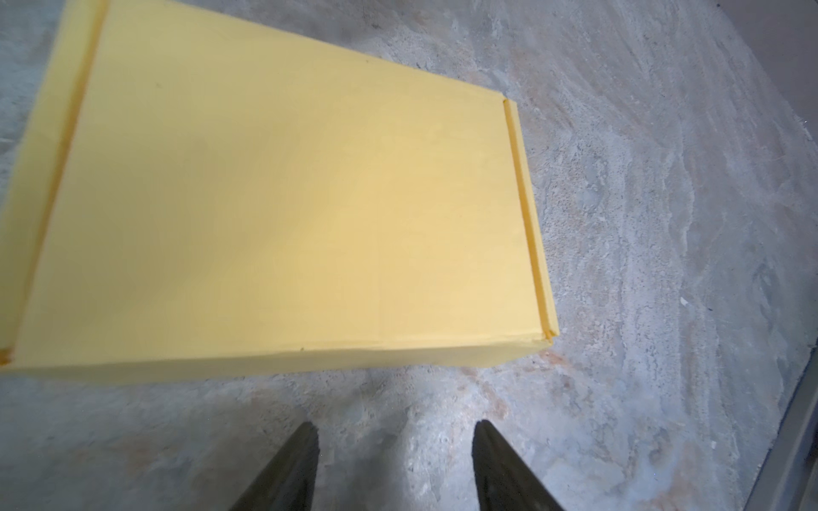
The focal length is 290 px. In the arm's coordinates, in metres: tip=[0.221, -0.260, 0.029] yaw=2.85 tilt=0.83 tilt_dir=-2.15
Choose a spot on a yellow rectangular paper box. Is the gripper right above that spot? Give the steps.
Yellow rectangular paper box: at (268, 206)
Going straight down, the gripper lands at: (373, 424)
Error right in the image ≈ -0.045 m
Error up in the image ≈ 0.065 m
Image right, in the arm's axes = (cos(yaw), sin(yaw)) = (cos(2.85), sin(2.85)) = (-0.958, 0.287)
Image up, in the arm's axes = (-sin(yaw), cos(yaw)) = (-0.287, -0.958)
Move = error right * image right + error up * image up = -0.045 * (-0.958, 0.287) + 0.065 * (-0.287, -0.958) = (0.024, -0.075) m
Goal = tip + move = (0.221, -0.260) + (0.024, -0.075) = (0.245, -0.335) m
Distance to move = sqrt(0.024^2 + (-0.075)^2) = 0.079 m
Lined up (within 0.02 m)? 0.079 >= 0.02, so no
